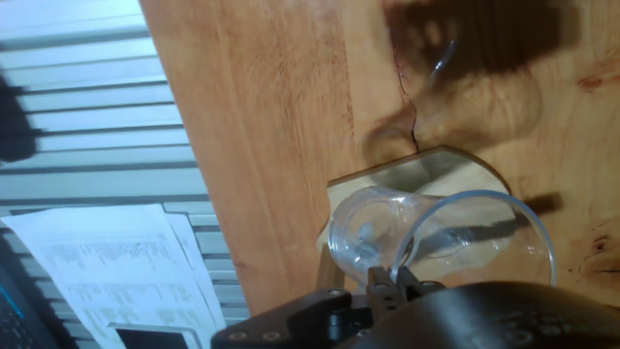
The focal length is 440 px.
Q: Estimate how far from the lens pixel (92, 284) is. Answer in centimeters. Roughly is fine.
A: 60
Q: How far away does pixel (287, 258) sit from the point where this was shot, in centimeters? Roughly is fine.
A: 51
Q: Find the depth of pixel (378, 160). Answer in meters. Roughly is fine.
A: 0.42
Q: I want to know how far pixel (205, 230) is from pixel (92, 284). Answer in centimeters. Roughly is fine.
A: 21
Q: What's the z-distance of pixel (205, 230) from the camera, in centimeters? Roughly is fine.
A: 51
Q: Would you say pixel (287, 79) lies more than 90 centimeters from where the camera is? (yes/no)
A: no
